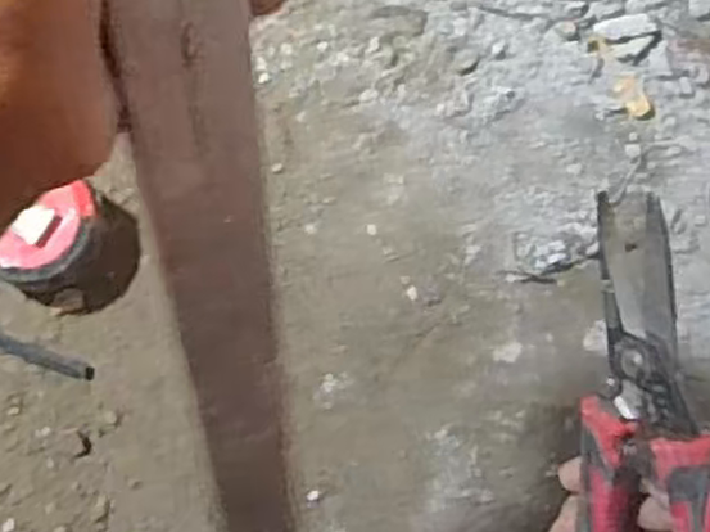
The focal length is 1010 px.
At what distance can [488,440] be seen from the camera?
0.61 metres

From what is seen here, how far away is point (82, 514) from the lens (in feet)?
1.94

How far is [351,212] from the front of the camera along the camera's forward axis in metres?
0.63

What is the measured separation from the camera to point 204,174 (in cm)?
29.2

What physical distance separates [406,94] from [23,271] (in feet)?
0.84

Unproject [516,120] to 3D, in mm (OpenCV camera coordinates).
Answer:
(104, -93, 645)

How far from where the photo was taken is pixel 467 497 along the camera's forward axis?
60.3cm

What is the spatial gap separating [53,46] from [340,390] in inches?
15.31

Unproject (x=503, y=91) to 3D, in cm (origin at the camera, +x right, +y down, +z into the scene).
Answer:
(9.6, -11.1, 64.6)

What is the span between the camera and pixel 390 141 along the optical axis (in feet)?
2.10

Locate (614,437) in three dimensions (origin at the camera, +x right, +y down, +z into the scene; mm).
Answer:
(107, 70, 406)

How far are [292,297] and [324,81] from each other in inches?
5.53

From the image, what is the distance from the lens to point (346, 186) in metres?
0.63

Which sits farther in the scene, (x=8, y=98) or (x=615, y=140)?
(x=615, y=140)

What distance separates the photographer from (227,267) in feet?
1.05

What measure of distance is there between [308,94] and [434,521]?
27.6 centimetres

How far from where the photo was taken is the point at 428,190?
2.082 ft

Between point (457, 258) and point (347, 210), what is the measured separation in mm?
75

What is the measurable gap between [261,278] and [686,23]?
1.473ft
